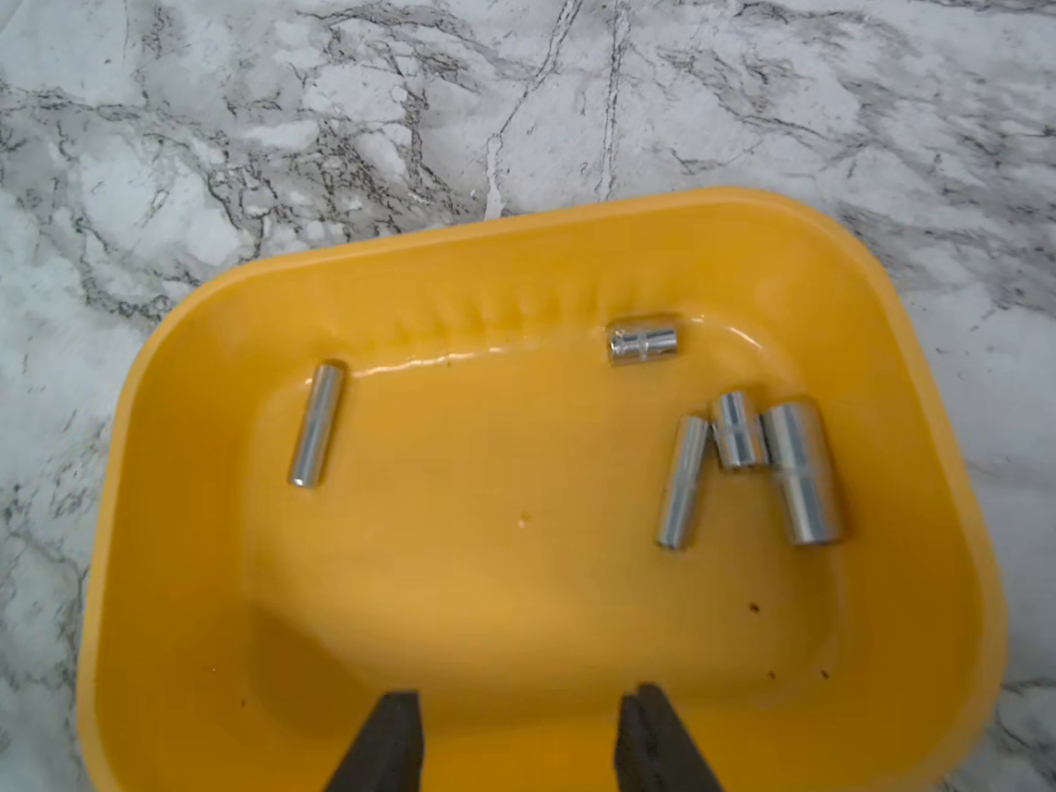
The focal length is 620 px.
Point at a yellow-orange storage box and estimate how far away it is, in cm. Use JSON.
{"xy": [136, 510], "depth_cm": 19.3}
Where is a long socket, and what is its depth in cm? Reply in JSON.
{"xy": [316, 436], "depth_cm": 24.4}
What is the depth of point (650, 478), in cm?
23.4
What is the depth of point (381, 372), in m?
0.259
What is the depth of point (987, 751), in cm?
19.5
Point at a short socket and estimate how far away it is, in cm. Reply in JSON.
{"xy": [644, 342], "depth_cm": 24.0}
